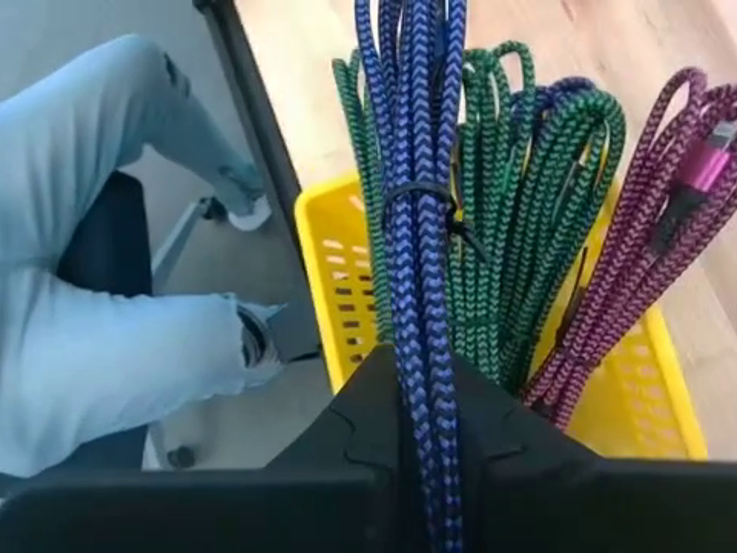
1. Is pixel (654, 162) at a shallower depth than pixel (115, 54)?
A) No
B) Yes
B
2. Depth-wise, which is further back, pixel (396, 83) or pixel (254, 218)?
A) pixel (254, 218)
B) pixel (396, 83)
A
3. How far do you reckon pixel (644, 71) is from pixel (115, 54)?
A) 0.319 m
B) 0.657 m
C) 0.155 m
B
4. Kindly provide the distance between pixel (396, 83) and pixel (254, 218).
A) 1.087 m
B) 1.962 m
A
